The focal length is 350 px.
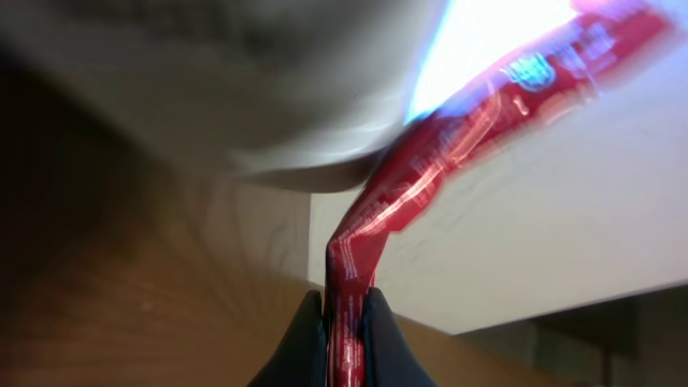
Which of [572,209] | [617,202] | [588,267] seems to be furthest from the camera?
[588,267]

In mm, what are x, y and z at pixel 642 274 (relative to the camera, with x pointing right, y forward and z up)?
(273, 313, -75)

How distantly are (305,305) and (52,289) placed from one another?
0.062 meters

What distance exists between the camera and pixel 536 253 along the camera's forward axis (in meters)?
0.340

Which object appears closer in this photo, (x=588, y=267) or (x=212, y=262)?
(x=212, y=262)

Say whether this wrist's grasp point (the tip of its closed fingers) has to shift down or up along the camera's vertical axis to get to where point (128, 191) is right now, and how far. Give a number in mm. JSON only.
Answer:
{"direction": "up", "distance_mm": 35}

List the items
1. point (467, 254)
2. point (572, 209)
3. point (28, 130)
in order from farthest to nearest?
point (467, 254) → point (572, 209) → point (28, 130)

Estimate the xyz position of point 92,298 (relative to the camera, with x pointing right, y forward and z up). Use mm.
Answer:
(-72, 100, -31)

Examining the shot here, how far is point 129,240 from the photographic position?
0.108 metres

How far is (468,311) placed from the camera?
0.577 m

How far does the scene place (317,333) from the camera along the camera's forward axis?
0.237ft

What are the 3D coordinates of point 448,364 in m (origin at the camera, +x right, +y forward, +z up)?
(0.217, 0.697, -0.348)

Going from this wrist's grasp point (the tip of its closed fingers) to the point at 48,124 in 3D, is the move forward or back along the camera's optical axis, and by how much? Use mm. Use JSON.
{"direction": "back", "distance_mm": 26}

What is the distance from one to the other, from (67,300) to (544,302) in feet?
1.622

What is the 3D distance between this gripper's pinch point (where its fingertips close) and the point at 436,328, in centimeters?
72.0

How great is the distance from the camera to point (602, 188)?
9.29 inches

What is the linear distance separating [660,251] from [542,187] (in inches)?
4.62

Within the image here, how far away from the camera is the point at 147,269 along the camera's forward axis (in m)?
0.125

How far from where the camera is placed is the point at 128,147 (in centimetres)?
9.3

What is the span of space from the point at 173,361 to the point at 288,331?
147mm

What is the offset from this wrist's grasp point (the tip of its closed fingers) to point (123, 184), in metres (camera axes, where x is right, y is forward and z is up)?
(-0.060, 0.001, 0.037)

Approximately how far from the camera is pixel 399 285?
571mm

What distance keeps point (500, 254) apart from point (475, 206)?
0.311ft

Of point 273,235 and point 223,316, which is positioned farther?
point 273,235

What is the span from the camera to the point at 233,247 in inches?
8.40

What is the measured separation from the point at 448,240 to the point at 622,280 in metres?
0.164

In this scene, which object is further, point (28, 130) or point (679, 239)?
point (679, 239)
